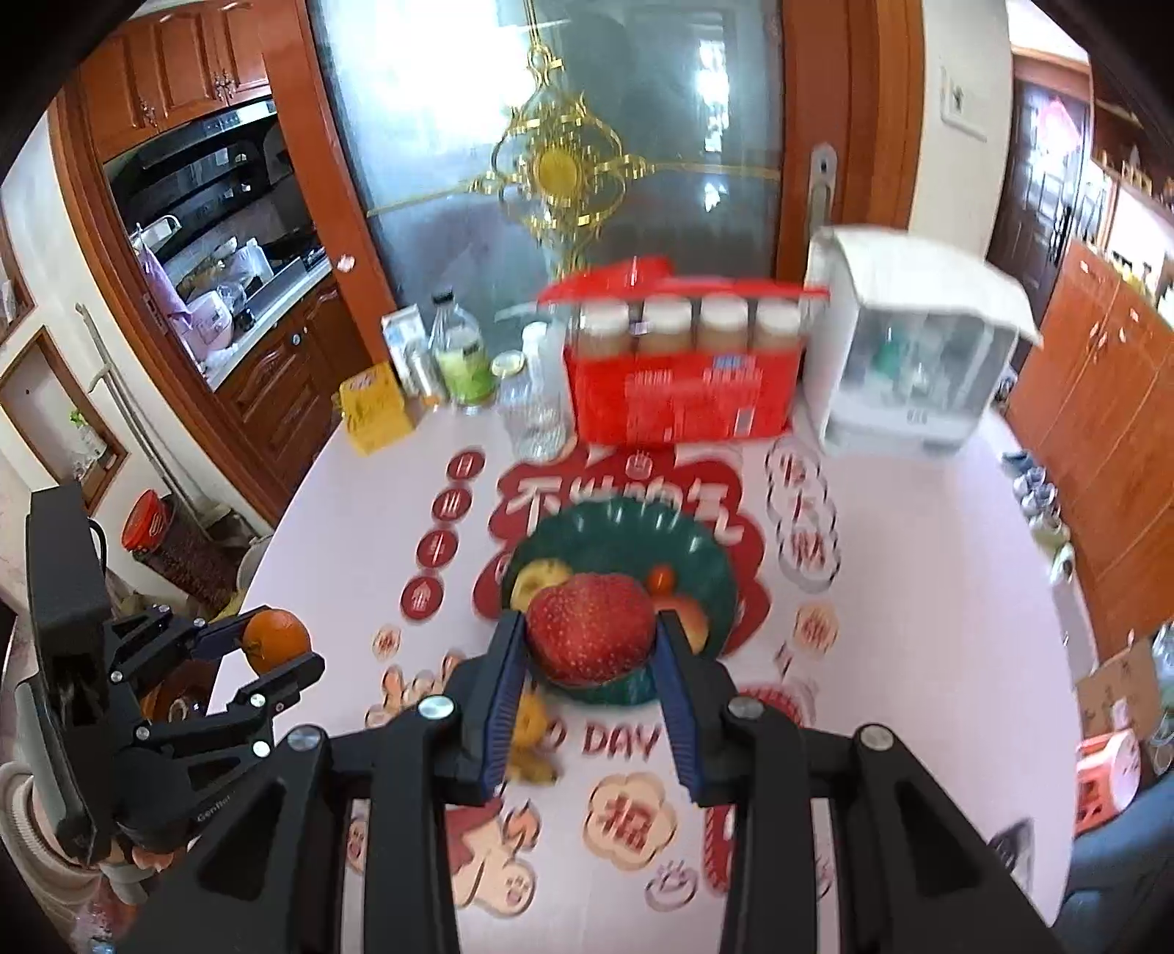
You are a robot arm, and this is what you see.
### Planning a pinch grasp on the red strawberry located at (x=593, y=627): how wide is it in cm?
3.3

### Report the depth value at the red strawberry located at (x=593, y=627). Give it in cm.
10.7

